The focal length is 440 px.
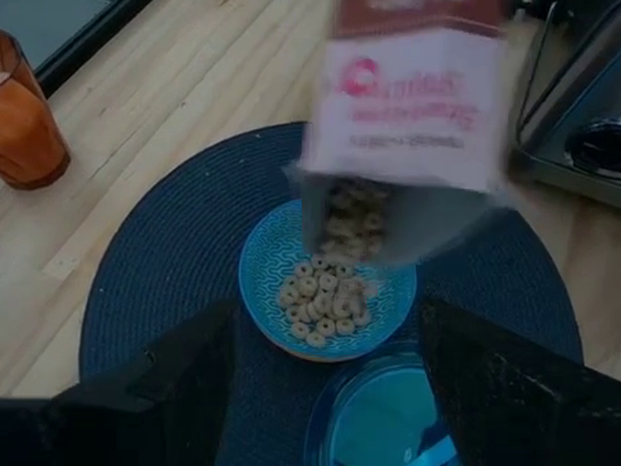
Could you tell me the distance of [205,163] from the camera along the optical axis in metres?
0.410

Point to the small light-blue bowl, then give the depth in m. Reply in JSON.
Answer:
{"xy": [326, 287], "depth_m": 0.294}

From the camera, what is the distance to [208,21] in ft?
1.715

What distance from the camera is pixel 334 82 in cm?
13.0

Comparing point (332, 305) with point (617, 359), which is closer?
point (332, 305)

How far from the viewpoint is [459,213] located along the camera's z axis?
0.445ft

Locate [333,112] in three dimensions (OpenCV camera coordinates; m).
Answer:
(0.006, -0.035, 0.128)

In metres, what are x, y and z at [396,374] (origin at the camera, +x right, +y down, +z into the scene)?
(0.061, 0.101, 0.316)

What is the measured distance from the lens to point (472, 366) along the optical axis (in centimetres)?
8.1

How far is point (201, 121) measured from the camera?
1.447 feet

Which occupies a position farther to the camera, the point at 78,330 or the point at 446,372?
the point at 78,330

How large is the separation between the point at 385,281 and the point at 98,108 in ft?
1.145

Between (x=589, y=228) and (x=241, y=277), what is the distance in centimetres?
30.7

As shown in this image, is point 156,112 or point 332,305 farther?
point 156,112

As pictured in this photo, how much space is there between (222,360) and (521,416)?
5.4 centimetres

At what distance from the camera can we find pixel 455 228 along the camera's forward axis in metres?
0.147

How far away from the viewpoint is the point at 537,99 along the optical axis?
380 mm

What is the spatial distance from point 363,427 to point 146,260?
213 millimetres
